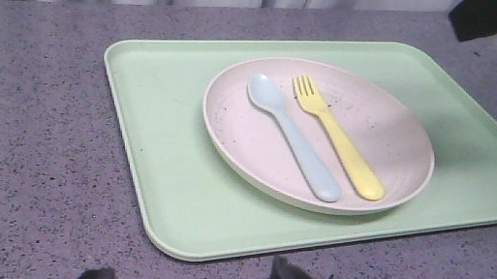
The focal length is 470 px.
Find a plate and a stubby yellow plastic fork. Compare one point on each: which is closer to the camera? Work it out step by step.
Plate: pixel (388, 135), depth ≈ 44.1 cm
Stubby yellow plastic fork: pixel (363, 179), depth ≈ 39.1 cm
Depths: 39.1 < 44.1
Answer: stubby yellow plastic fork
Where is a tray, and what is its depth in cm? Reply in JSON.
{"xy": [202, 213], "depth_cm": 35.3}
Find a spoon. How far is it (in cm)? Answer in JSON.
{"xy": [264, 94], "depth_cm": 45.3}
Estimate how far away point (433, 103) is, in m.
0.511
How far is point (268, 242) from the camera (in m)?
0.344
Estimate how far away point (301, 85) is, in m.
0.473
